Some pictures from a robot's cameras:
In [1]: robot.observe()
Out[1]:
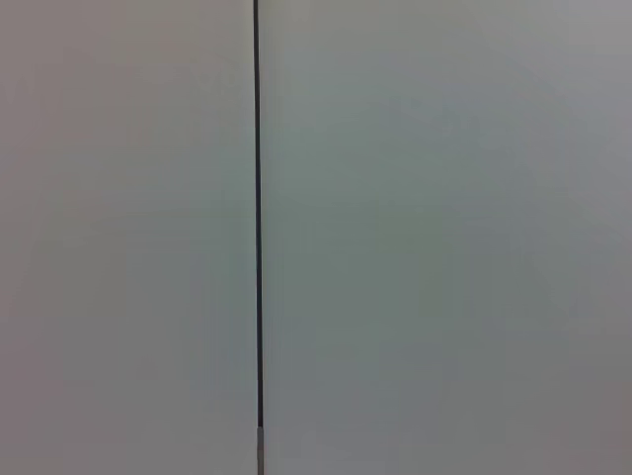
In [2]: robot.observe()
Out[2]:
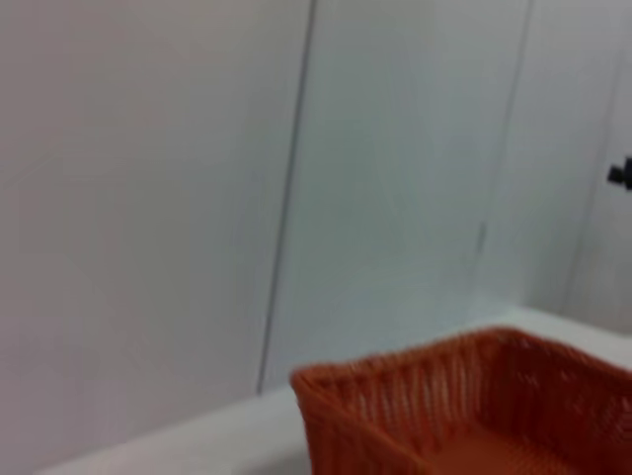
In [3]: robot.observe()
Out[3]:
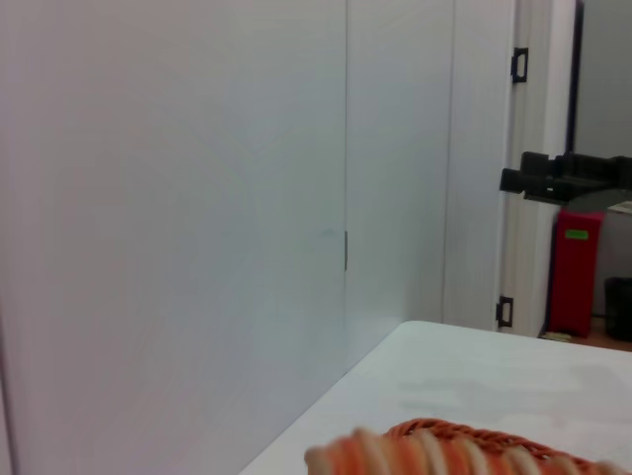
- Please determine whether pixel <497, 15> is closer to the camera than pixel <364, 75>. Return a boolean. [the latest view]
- False
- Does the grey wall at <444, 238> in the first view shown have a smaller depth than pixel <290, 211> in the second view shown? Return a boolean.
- True
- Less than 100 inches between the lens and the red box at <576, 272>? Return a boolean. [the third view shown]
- True
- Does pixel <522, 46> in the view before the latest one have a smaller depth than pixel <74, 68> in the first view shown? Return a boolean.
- False
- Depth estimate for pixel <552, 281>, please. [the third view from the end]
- 18.3 inches
